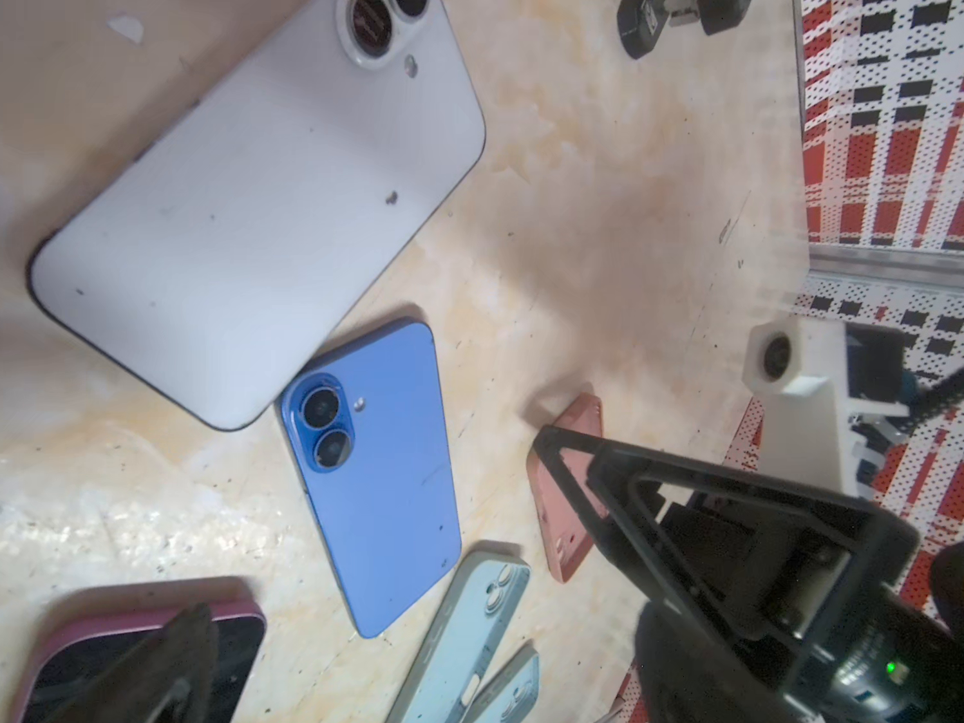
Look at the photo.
[request] If objects were handed over in order from the top of the image to the bottom, which of the blue phone near (x=375, y=481) or the white phone near (x=258, y=221) would be handed over last?
[reply] the blue phone
[request] Using a depth slice that isolates whichever of the blue phone near (x=375, y=481) and the pink-rimmed phone near (x=72, y=662) is nearer, would the slice exclude the pink-rimmed phone near (x=72, y=662)?
[reply] no
[request] Which way should the pink-rimmed phone near (x=72, y=662) slide to reach the nearer side edge of the photo, right or left?
[reply] left
[request] If the pink-rimmed phone near (x=72, y=662) stays put and the white phone near (x=258, y=221) is nudged so they touch, which way is the white phone near (x=258, y=221) nudged, right or left, as the camera sees it?
[reply] left
[request] Turn the image a quarter turn counterclockwise. Which of the white phone near (x=258, y=221) or the pink-rimmed phone near (x=72, y=662) would then be further right?
[reply] the pink-rimmed phone
[request] In the camera view, is neither 'the gripper is left of the white phone near (x=258, y=221)' nor 'the white phone near (x=258, y=221) is right of the gripper' false?
[reply] no
